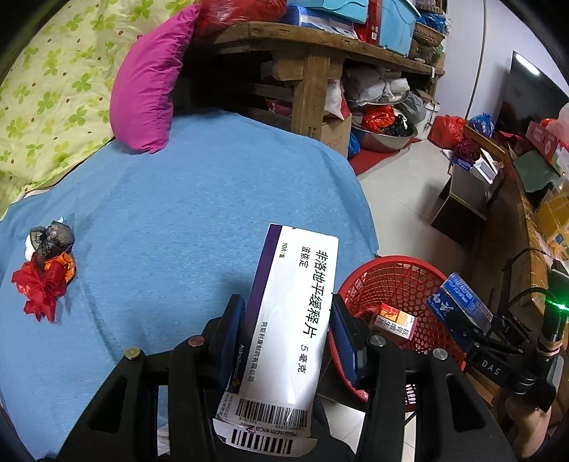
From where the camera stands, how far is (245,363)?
0.287ft

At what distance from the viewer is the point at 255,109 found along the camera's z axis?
0.725m

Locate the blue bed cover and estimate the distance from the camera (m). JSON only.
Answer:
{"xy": [196, 213], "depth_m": 0.280}

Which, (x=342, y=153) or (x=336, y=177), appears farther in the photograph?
(x=342, y=153)

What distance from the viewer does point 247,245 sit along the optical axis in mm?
254

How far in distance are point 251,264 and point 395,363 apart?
0.195 m

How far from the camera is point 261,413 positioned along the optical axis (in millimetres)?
69

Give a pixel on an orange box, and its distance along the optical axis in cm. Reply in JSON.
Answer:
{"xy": [393, 322], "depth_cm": 33.3}

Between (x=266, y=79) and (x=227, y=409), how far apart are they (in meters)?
0.898

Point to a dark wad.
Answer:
[53,236]

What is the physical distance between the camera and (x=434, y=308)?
201 millimetres

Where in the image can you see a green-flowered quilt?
(53, 89)

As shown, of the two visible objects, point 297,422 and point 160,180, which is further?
point 160,180

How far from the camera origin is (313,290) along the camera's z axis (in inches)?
4.26

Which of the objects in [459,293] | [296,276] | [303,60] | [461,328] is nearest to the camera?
[296,276]

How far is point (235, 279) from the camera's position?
230 mm

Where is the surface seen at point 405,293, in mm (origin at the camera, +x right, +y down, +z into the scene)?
(225, 91, 354)

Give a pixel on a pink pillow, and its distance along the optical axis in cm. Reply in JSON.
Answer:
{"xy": [149, 89], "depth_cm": 30.9}

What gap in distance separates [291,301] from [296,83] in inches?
23.31

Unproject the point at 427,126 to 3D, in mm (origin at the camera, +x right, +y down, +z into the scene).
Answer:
(1164, -953, 1298)

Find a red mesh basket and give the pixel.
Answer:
(391, 261)

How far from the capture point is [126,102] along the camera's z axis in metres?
0.318

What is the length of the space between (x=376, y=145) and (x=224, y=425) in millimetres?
1365
